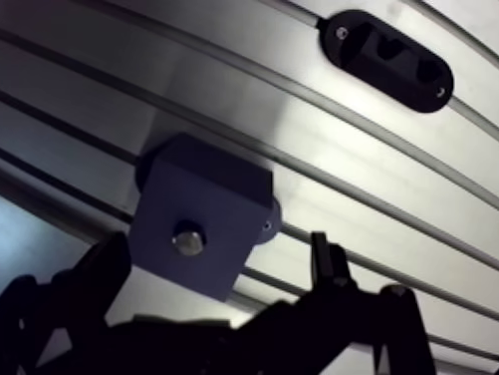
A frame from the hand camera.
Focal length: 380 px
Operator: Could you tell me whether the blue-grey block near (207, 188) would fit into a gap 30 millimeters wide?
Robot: no
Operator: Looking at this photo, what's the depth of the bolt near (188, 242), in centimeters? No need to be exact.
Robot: 22 centimeters
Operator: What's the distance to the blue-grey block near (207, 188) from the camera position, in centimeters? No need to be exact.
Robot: 21 centimeters
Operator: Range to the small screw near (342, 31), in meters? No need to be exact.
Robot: 0.24 meters
